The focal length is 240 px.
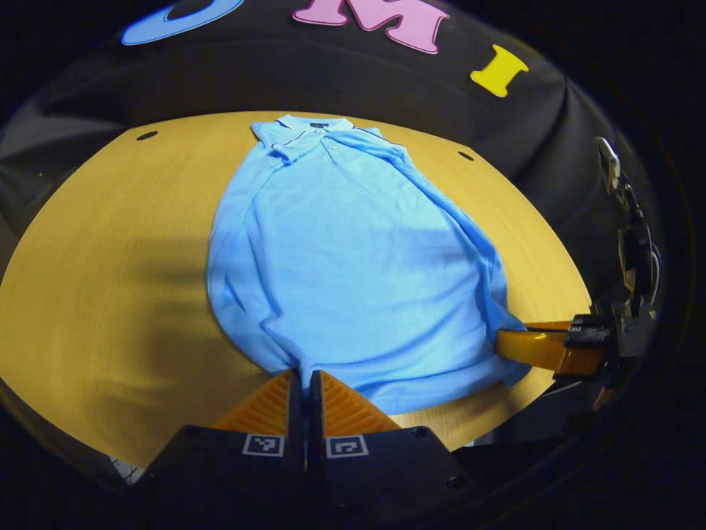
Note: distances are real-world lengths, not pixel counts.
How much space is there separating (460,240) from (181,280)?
303 mm

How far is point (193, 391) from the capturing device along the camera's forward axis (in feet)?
0.346

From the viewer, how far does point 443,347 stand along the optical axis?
0.585 ft

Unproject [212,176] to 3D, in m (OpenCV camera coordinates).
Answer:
(-0.174, -0.133, 0.243)

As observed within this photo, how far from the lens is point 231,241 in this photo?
0.188 meters

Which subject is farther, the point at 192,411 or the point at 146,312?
the point at 146,312

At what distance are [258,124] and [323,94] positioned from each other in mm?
218

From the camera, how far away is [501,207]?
415 mm

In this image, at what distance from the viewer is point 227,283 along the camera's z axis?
16.4 centimetres

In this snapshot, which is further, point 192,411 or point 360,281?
point 360,281

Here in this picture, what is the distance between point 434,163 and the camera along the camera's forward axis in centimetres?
44.4

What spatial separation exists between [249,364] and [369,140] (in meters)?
0.431

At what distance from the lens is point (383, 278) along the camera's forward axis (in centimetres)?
20.7

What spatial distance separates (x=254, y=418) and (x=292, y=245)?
16.1 cm

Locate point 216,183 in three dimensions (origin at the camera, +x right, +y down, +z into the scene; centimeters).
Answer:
(-16.1, -11.6, 23.6)

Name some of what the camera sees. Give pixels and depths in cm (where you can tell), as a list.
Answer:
- wooden table (95, 279)
- light blue polo shirt (347, 257): 21.2 cm

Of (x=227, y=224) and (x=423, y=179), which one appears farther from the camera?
(x=423, y=179)

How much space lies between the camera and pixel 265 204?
22.9cm
